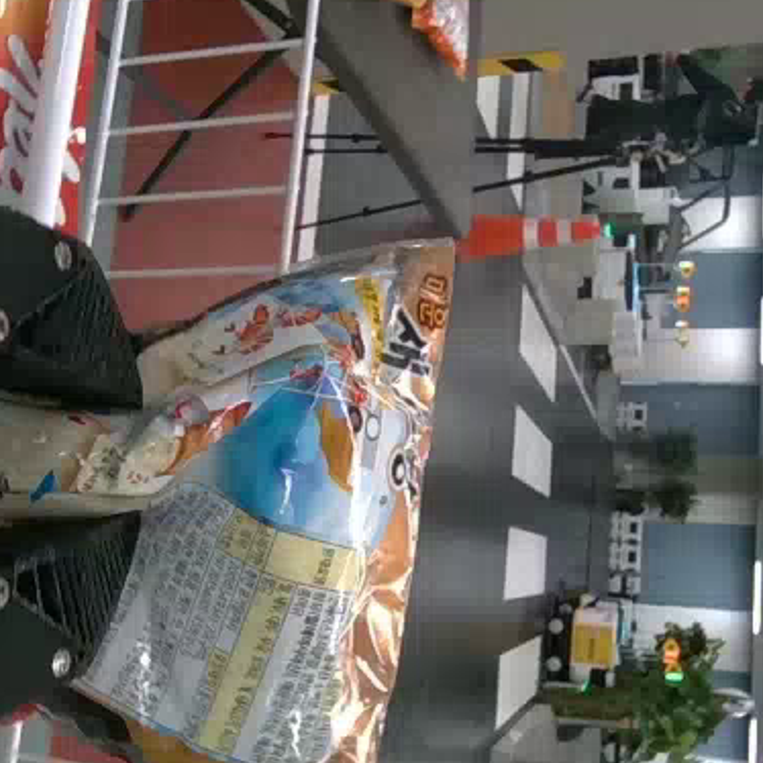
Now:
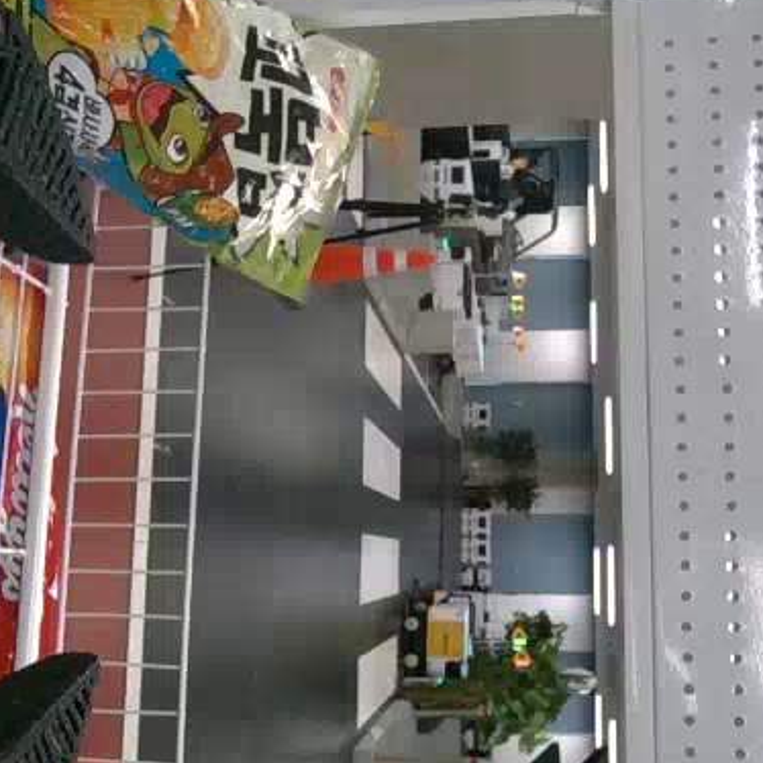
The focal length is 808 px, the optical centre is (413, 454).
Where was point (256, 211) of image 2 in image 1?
out of view
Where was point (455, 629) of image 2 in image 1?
[603, 634]
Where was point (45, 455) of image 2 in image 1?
[50, 164]
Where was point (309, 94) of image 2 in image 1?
out of view
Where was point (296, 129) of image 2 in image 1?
out of view
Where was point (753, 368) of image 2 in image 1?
out of view
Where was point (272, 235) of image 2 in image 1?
out of view
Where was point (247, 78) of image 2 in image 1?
out of view
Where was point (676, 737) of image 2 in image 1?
out of view
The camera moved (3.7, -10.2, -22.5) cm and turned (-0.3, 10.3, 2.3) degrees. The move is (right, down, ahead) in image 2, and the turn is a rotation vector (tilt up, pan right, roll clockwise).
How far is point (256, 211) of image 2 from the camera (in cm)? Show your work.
Same point in image 1: out of view, so can't triangulate
Depth ≈ 46.8 cm
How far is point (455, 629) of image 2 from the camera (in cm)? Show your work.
Same point in image 1: (603, 634)
Lens distortion: small
With the camera's turn undone = (603, 634) rotated by (0.3, -10.3, -2.3) degrees = (461, 620)
Parallax in y = 620 - 629 = -9 px, too small to triangulate
Depth ≈ 653.7 cm
